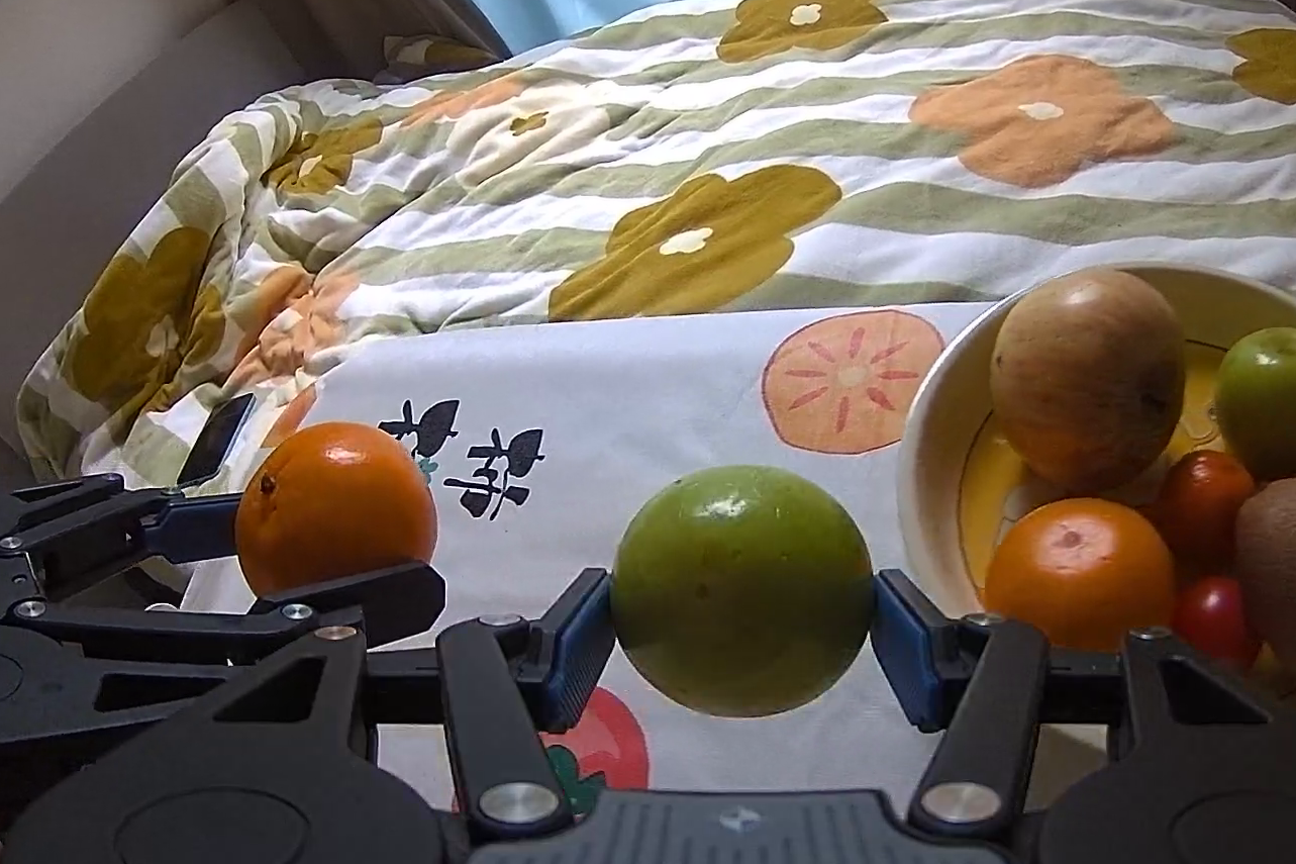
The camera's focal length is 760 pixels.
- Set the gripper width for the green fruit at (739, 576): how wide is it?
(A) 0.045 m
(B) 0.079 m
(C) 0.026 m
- (A)
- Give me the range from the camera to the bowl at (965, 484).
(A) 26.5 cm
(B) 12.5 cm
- (A)
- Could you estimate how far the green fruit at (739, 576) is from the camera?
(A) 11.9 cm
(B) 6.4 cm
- (A)
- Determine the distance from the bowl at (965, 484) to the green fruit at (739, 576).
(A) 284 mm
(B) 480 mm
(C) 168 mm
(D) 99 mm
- (C)
